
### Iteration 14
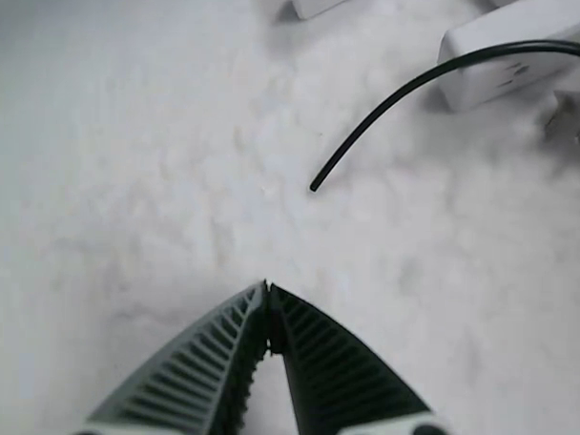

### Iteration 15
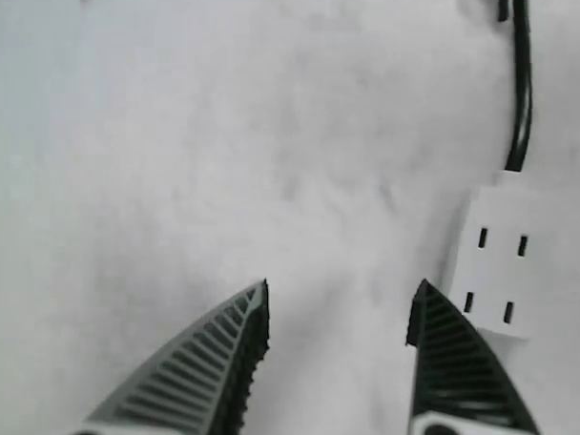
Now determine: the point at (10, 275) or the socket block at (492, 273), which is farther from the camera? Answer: point at (10, 275)
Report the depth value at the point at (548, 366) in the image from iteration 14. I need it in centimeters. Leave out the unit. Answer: 13.3
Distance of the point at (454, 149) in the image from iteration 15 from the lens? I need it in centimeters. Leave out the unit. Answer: 14.7
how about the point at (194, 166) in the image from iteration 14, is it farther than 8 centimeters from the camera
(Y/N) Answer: Y
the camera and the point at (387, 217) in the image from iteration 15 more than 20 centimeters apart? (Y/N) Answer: N
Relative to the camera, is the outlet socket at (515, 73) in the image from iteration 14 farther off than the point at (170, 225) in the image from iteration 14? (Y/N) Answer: N
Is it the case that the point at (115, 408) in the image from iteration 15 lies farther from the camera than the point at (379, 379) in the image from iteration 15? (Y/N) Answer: N
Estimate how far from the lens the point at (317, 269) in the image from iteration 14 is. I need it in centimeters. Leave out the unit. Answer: 15.3
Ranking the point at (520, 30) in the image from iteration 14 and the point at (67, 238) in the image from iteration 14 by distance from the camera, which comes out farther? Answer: point at (67, 238) in the image from iteration 14
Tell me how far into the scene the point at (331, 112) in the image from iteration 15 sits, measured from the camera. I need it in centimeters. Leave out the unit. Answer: 15.7
